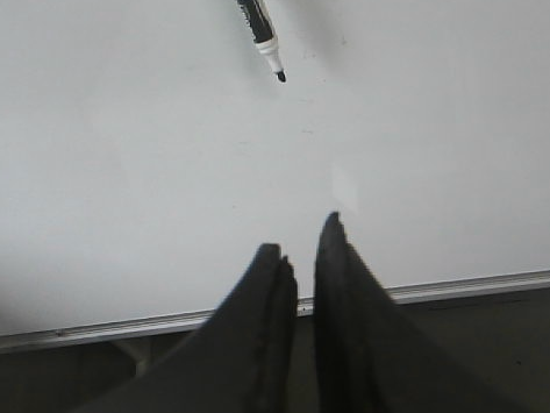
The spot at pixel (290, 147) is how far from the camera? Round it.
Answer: 16 inches.
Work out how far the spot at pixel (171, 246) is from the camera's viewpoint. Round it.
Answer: 18 inches.
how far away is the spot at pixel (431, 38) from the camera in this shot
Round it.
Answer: 15 inches.
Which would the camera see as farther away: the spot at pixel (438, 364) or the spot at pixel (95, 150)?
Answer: The spot at pixel (95, 150).
